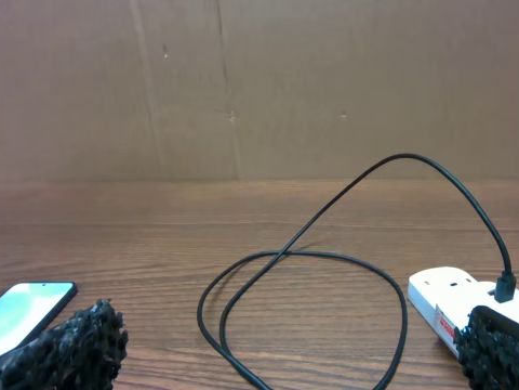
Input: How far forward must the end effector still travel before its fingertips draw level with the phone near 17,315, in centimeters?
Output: 19.0 centimeters.
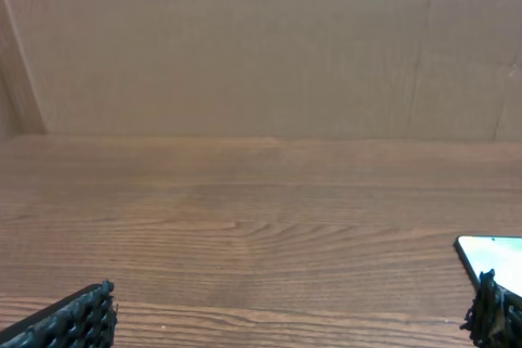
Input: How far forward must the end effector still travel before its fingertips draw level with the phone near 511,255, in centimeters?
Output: 20.3 centimeters.
